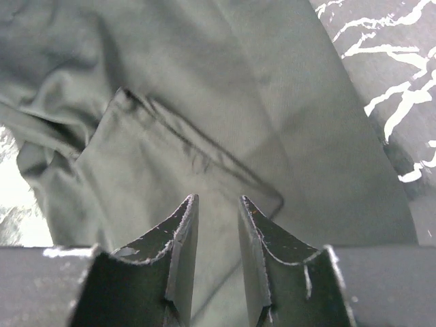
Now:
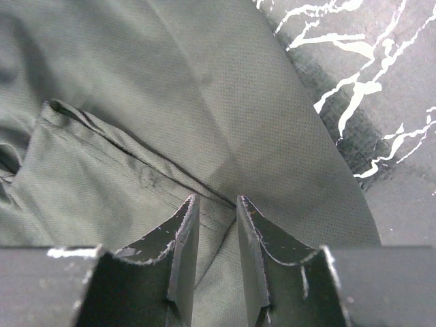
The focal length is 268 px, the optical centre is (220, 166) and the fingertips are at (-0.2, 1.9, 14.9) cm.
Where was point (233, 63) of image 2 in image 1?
[292, 66]
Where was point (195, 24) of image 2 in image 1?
[260, 30]
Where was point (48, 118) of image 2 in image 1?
[119, 103]
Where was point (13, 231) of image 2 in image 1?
[73, 203]
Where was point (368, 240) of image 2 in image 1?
[406, 238]
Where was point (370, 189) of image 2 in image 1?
[412, 192]
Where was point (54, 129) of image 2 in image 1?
[122, 114]
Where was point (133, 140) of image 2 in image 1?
[190, 129]
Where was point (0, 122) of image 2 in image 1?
[76, 104]
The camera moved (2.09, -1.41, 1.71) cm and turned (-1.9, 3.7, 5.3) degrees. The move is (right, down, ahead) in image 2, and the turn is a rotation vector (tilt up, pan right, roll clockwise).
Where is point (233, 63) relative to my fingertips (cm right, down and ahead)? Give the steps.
In image 1: (292, 66)
Lens distortion: small
Corrected for the turn = (292, 66) rotated by (1.9, -3.7, -5.3) degrees = (265, 52)
Parallax in x = 265 - 233 = 32 px
Pixels from centre = 265 - 220 = 45 px
Depth = (focal length · move right - pixels from centre · move ahead) / parallax = (268 · 2.09 - 45 · 1.71) / 32 = (560.12 - 76.95) / 32 = 483.17 / 32 = 15.1 cm
Right of the camera = (x - centre x) · depth / focal length = (233 - 220) · 15.1 / 268 = 0.7 cm
Down from the camera = (y - centre y) · depth / focal length = (63 - 166) · 15.1 / 268 = -5.8 cm
Offset = (right, down, depth) - fingertips = (0.7, -5.8, 15.1) - (-0.2, 1.9, 14.9) = (0.9, -7.7, 0.2) cm
Is that point where the fingertips would close? no
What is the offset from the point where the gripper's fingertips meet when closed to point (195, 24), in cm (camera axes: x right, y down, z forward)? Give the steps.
In image 1: (260, 30)
Lens distortion: small
Corrected for the turn = (260, 30) rotated by (1.9, -3.7, -5.3) degrees = (230, 17)
Parallax in x = 230 - 195 = 35 px
Pixels from centre = 230 - 220 = 10 px
Depth = (focal length · move right - pixels from centre · move ahead) / parallax = (268 · 2.09 - 10 · 1.71) / 35 = (560.12 - 17.1) / 35 = 543.02 / 35 = 15.5 cm
Right of the camera = (x - centre x) · depth / focal length = (195 - 220) · 15.5 / 268 = -1.4 cm
Down from the camera = (y - centre y) · depth / focal length = (24 - 166) · 15.5 / 268 = -8.2 cm
Offset = (right, down, depth) - fingertips = (-1.4, -8.2, 15.5) - (-0.2, 1.9, 14.9) = (-1.2, -10.1, 0.6) cm
Is that point where the fingertips would close? no
